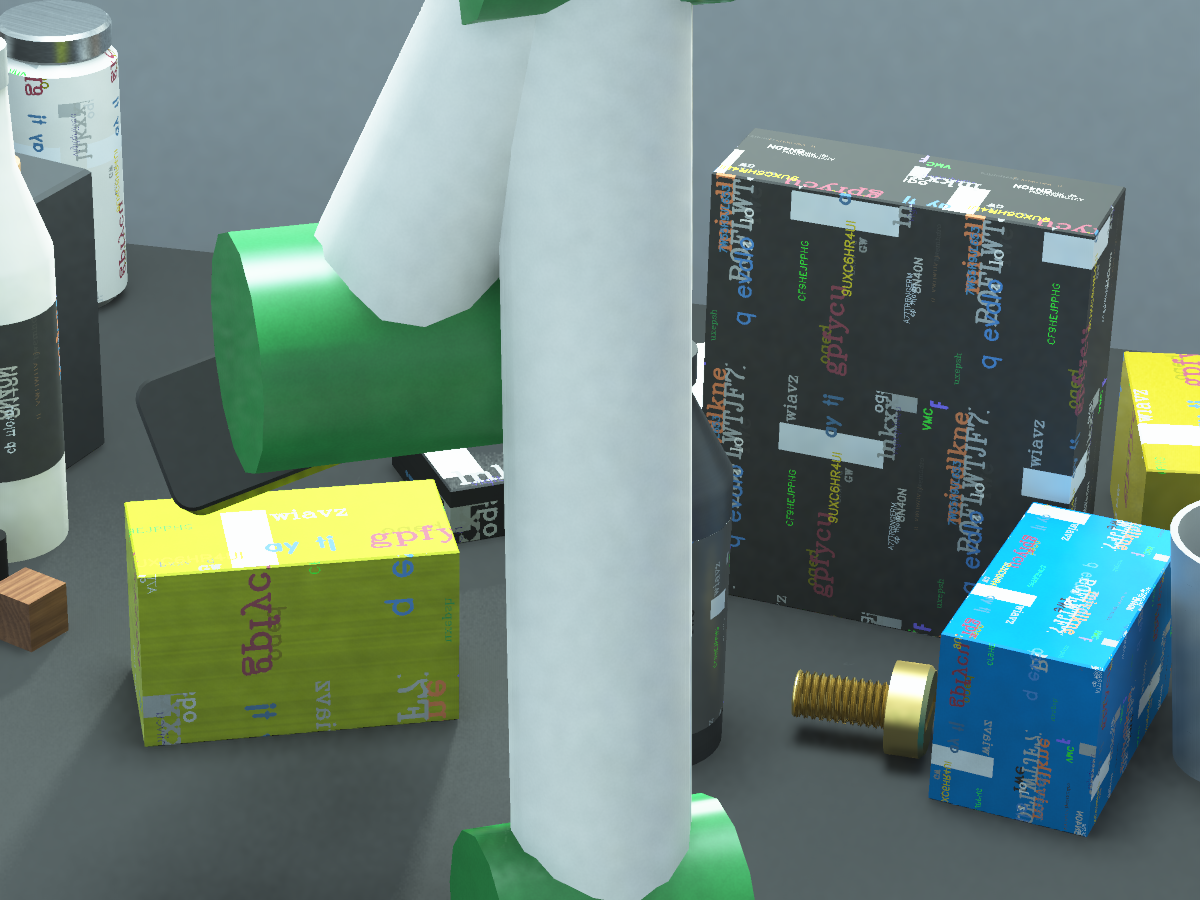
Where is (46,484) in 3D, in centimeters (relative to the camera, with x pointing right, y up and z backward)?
(-24.3, -1.5, -151.5)

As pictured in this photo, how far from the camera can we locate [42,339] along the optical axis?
1.485 meters

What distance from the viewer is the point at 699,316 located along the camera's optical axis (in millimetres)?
1766

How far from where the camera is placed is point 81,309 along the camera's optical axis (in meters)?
1.576

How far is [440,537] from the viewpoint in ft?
4.541

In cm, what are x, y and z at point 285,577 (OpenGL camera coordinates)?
(-12.4, -5.0, -136.4)

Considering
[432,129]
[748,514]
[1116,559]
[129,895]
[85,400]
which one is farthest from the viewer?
[85,400]

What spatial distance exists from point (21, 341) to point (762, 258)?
1.049ft

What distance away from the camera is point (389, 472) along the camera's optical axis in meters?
1.604

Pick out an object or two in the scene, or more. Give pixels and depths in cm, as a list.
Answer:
- bolt [875, 704]: 138.5 cm

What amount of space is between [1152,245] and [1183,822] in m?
0.739

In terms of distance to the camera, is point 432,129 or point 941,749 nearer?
point 432,129

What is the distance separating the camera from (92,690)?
1.425 m

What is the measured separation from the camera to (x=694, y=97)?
2.054 m

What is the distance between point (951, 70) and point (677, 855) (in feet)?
3.422

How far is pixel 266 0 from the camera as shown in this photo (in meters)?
2.082

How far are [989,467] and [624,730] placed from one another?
0.451m

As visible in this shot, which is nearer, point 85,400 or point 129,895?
point 129,895
